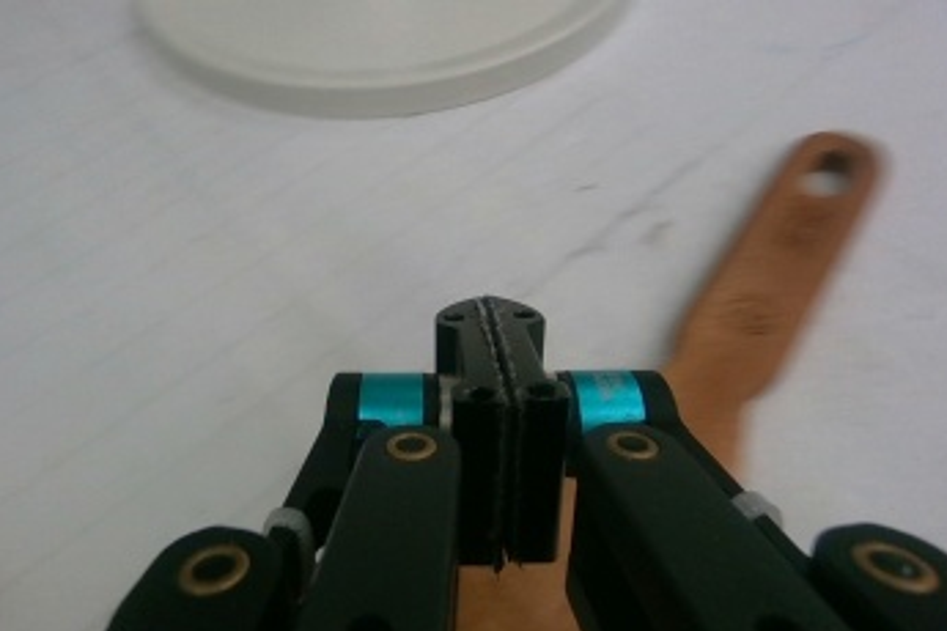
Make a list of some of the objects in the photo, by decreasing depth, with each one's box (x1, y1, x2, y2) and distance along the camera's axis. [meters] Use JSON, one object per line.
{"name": "white round plate", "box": [140, 0, 629, 118], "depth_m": 0.197}
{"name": "brown wooden spatula", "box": [662, 132, 878, 469], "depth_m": 0.144}

